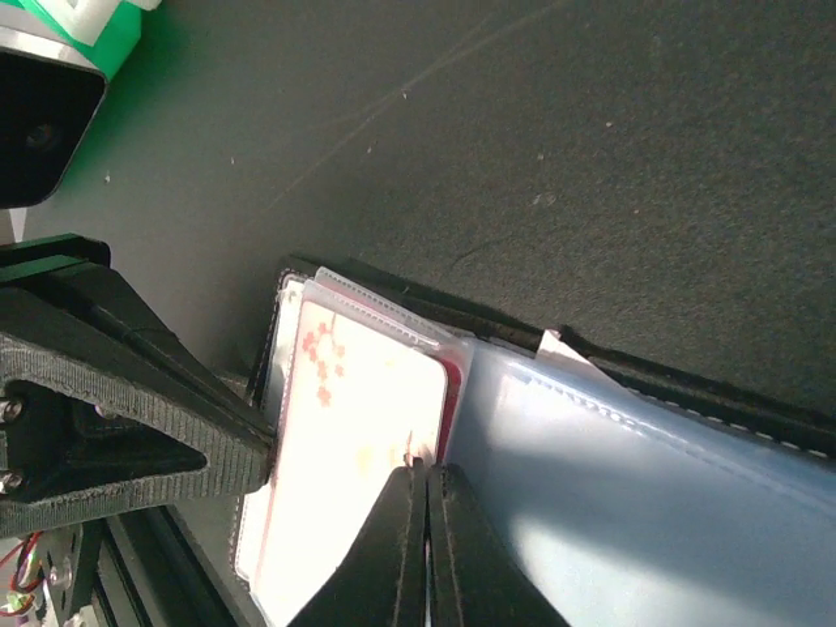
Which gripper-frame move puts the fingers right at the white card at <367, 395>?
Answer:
left by 0.01 meters, up by 0.01 meters, forward by 0.02 meters
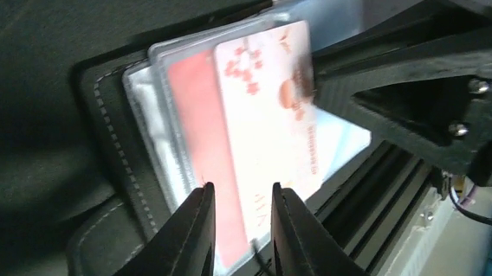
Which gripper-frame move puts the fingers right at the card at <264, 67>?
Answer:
right by 0.01 meters, up by 0.02 meters, forward by 0.05 meters
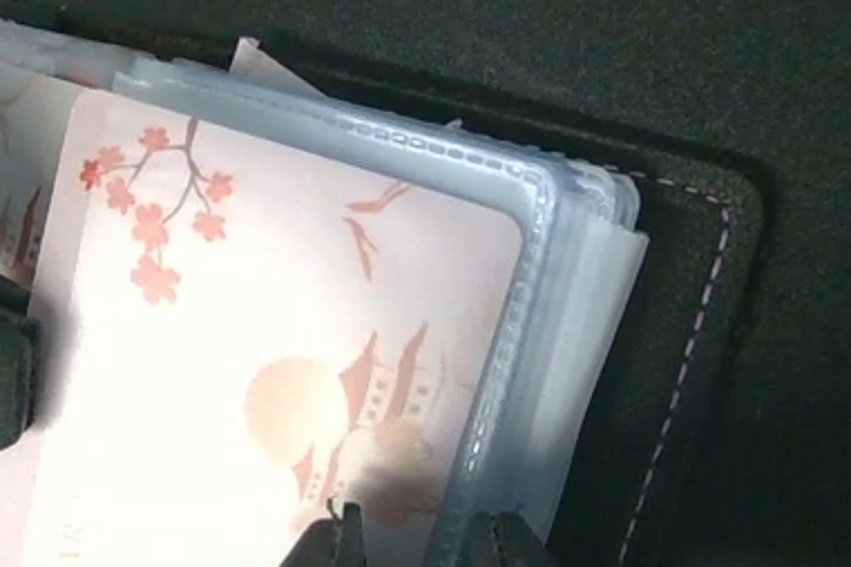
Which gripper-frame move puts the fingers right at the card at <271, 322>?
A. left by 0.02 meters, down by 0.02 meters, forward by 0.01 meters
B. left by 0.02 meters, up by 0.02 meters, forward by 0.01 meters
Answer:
B.
